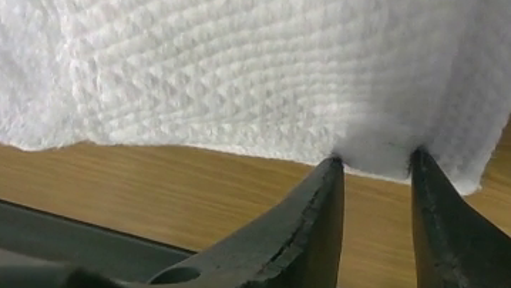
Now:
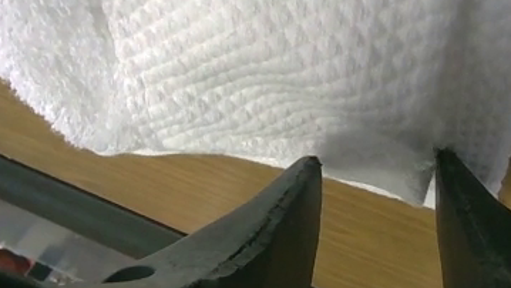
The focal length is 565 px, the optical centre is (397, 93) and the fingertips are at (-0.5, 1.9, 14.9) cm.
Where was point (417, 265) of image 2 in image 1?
[365, 232]
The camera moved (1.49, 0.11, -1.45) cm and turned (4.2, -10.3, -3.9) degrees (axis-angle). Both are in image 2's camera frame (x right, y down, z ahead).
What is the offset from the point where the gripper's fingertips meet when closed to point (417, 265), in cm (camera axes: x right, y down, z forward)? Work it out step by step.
In image 1: (365, 232)
Lens distortion: small
With the camera's turn undone = (365, 232) rotated by (-4.2, 10.3, 3.9) degrees = (456, 279)
Shift in x = 456 - 417 = 39 px
Pixels from centre = 456 - 397 = 59 px
Depth = (focal length * move right - pixels from centre * move ahead) / shift = (565 * 1.49 - 59 * (-1.45)) / 39 = (841.85 - (-85.55)) / 39 = 927.4 / 39 = 23.8 cm
Right of the camera = (x - centre x) * depth / focal length = (417 - 397) * 23.8 / 565 = 0.8 cm
Down from the camera = (y - centre y) * depth / focal length = (265 - 93) * 23.8 / 565 = 7.2 cm
Offset = (right, down, depth) - fingertips = (0.8, 7.2, 23.8) - (-0.5, 1.9, 14.9) = (1.3, 5.3, 8.9) cm
Between the fingers? no
